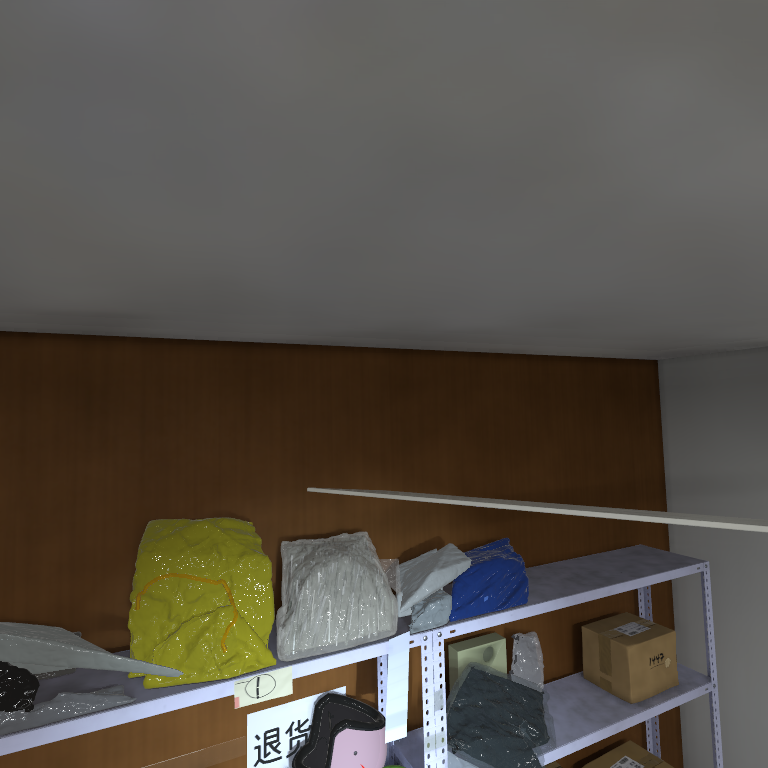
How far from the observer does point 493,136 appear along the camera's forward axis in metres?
0.407

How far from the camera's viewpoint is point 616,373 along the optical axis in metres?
2.122

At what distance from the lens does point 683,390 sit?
2140 millimetres

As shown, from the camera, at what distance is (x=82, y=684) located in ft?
3.460

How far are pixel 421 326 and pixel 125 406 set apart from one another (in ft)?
2.667

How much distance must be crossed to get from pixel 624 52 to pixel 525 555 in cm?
178.6

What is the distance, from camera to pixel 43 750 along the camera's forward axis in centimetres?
115.9

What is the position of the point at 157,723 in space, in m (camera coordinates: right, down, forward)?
(-0.592, 0.888, 1.266)

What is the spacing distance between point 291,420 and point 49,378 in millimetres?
629

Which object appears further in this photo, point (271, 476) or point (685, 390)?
point (685, 390)

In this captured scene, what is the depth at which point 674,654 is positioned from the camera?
1746 mm

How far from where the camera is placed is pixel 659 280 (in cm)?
87.2

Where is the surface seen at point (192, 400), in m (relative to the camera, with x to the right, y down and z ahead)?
(-0.538, 0.046, 1.360)

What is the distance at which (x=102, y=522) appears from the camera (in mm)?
1245

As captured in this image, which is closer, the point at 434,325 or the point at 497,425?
the point at 434,325

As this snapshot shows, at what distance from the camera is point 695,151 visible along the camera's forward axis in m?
0.439

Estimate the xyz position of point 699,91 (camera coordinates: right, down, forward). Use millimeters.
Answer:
(232, -215, 356)

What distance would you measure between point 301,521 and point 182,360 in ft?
1.927

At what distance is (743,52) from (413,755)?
5.617 ft

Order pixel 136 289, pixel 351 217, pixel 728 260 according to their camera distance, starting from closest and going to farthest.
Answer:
pixel 351 217 < pixel 728 260 < pixel 136 289

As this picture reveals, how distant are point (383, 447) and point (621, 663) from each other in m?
1.111

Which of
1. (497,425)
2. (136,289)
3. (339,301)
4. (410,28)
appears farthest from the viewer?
(497,425)

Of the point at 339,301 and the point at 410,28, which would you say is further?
the point at 339,301
